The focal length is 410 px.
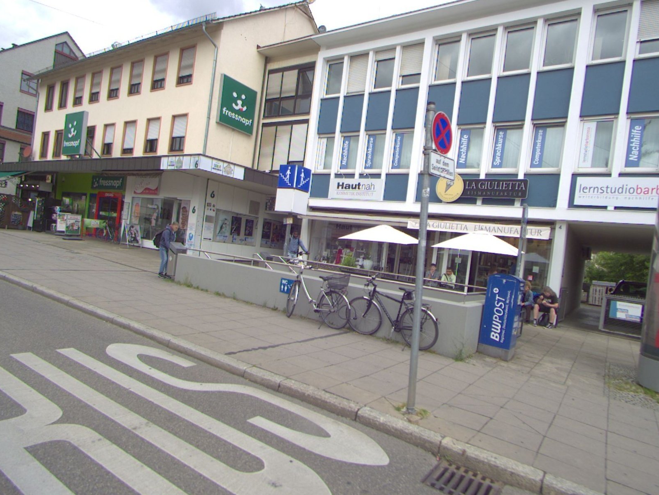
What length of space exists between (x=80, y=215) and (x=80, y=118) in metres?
5.98

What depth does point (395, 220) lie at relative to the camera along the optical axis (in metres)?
14.5

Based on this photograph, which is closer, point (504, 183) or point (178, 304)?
point (178, 304)

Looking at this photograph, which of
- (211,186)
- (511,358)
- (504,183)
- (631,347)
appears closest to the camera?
(511,358)

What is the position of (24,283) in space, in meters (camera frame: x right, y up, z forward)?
(-6.08, -0.69, 8.31)

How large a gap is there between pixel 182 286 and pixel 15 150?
116 feet

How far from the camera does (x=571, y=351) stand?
870cm

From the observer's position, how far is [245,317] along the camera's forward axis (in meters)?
7.67

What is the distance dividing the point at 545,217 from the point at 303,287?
8.45 metres

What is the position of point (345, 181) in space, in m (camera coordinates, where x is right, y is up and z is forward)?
(0.66, 2.59, 16.73)

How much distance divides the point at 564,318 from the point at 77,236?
69.5ft

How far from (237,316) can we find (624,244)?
52.9 feet

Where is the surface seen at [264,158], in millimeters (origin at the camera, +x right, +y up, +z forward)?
(-3089, 4081, 19569)

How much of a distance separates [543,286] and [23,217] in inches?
1060

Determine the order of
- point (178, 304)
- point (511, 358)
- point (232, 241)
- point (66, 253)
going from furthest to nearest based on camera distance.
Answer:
point (232, 241)
point (66, 253)
point (178, 304)
point (511, 358)

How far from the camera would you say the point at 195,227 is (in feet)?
56.7

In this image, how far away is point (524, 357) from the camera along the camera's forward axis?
732cm

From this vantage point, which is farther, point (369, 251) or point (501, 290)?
point (369, 251)

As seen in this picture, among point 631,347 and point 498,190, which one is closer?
point 631,347

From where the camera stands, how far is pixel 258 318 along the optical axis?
7.69m

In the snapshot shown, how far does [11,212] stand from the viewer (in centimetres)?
2339

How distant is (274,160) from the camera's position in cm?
1914

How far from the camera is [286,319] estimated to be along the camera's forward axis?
7922mm
